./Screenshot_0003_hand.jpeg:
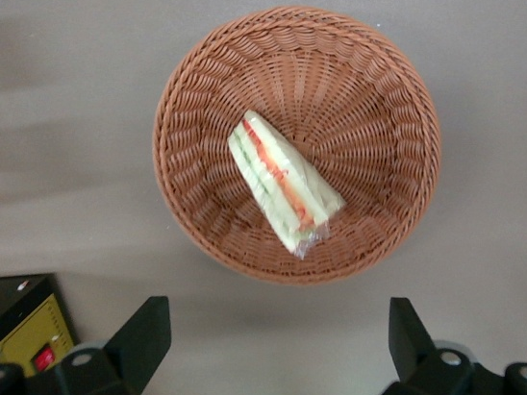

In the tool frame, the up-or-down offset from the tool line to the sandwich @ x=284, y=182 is 22 mm up.
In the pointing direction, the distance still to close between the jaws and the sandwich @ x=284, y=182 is 189 mm.
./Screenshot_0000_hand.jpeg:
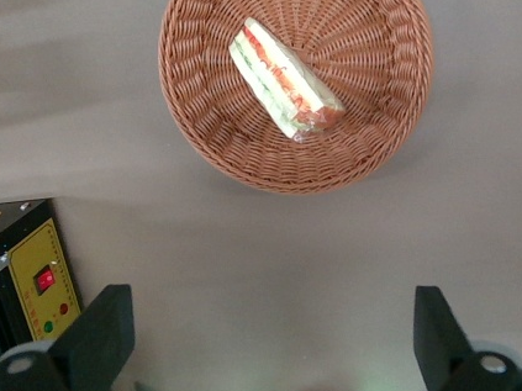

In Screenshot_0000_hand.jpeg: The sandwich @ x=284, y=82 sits 328 mm from the gripper's fingertips.
